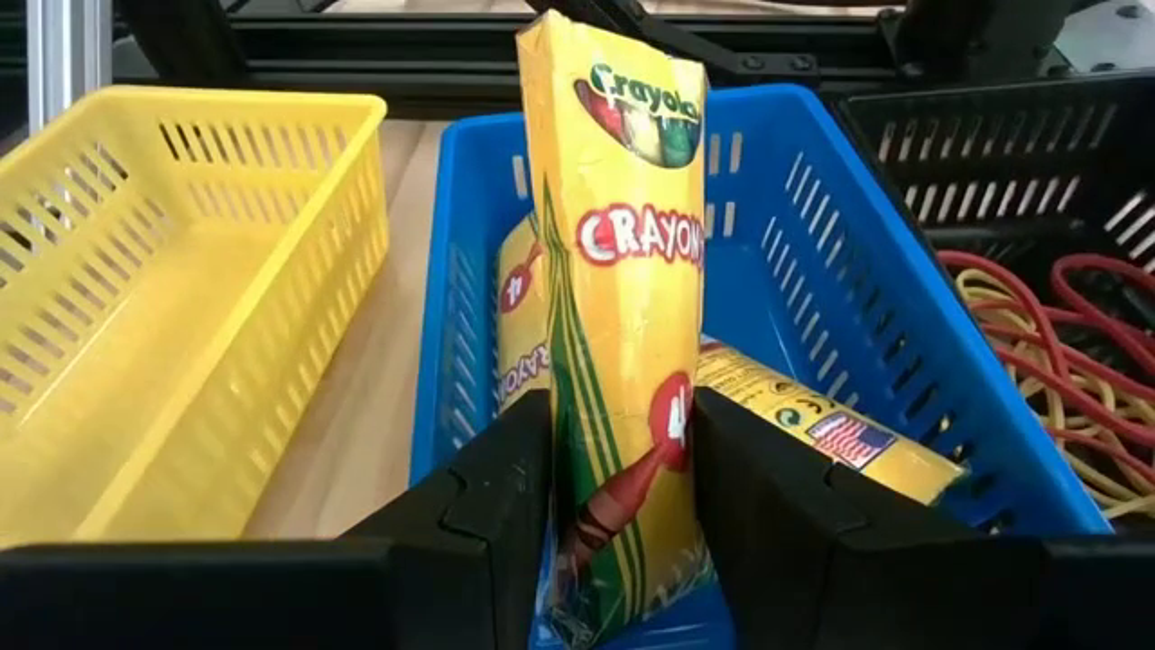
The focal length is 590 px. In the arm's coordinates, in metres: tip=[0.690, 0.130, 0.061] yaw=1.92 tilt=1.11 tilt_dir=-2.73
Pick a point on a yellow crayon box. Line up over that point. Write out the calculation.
Yellow crayon box: pixel (614, 271)
Where the gripper would land: (632, 419)
Offset right in the picture: about -0.001 m
Offset up in the picture: about 0.000 m
Picture right, in the arm's axes = (cos(yaw), sin(yaw)) = (cos(1.92), sin(1.92)) = (-0.342, 0.940)
Picture up, in the arm's axes = (-sin(yaw), cos(yaw)) = (-0.940, -0.342)
Move = offset right * picture right + offset up * picture up = -0.001 * (-0.342, 0.940) + 0.000 * (-0.940, -0.342) = (0.000, -0.001) m
New position = tip + move = (0.690, 0.130) + (0.000, -0.001) = (0.690, 0.129) m
Distance to move = sqrt(0.000^2 + (-0.001)^2) = 0.001 m
Lined up before moving (within 0.02 m)? 0.001 < 0.02, so yes
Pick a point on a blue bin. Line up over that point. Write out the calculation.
Blue bin: pixel (452, 307)
Where the gripper would land: (632, 419)
Offset right in the picture: about -0.040 m
Offset up in the picture: about 0.035 m
Picture right, in the arm's axes = (cos(yaw), sin(yaw)) = (cos(1.92), sin(1.92)) = (-0.342, 0.940)
Picture up, in the arm's axes = (-sin(yaw), cos(yaw)) = (-0.940, -0.342)
Move = offset right * picture right + offset up * picture up = -0.040 * (-0.342, 0.940) + 0.035 * (-0.940, -0.342) = (-0.019, -0.050) m
New position = tip + move = (0.690, 0.130) + (-0.019, -0.050) = (0.671, 0.080) m
Distance to move = sqrt((-0.019)^2 + (-0.050)^2) = 0.053 m
Lined up before moving (within 0.02 m)? 0.053 >= 0.02, so no
